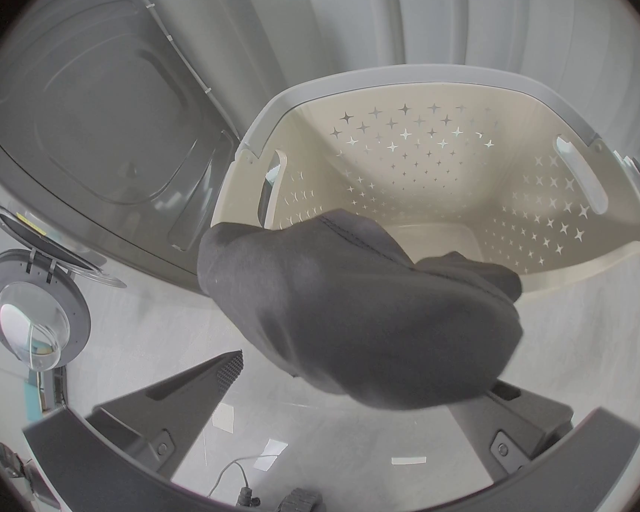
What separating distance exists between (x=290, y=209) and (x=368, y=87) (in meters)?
0.195

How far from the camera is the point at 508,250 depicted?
0.871 feet

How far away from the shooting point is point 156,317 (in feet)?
2.030

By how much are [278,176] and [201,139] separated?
26.0 centimetres

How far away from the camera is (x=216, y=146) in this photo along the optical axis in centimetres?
36.9

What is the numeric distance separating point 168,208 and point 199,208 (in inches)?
2.72

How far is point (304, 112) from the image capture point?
0.744 feet

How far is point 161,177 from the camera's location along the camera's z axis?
250 millimetres

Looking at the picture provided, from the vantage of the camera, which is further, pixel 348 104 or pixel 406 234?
pixel 406 234

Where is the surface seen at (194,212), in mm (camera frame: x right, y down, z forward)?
(-233, -80, 319)

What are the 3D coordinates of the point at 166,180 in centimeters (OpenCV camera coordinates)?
(-25.5, -12.5, 26.0)

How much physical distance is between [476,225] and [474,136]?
21.6 cm

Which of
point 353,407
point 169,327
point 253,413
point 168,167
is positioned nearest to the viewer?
point 168,167

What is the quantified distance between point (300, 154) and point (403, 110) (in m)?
0.158

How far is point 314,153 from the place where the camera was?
0.277m

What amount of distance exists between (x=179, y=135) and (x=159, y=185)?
113 millimetres

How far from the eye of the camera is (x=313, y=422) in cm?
34.6

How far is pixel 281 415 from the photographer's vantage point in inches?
14.54

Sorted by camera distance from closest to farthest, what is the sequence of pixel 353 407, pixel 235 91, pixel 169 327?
pixel 353 407
pixel 235 91
pixel 169 327

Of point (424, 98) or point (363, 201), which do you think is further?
point (363, 201)

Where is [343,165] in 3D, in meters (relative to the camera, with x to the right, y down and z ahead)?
(0.039, -0.154, 0.312)

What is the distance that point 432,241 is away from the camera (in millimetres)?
411

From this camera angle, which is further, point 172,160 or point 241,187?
point 172,160
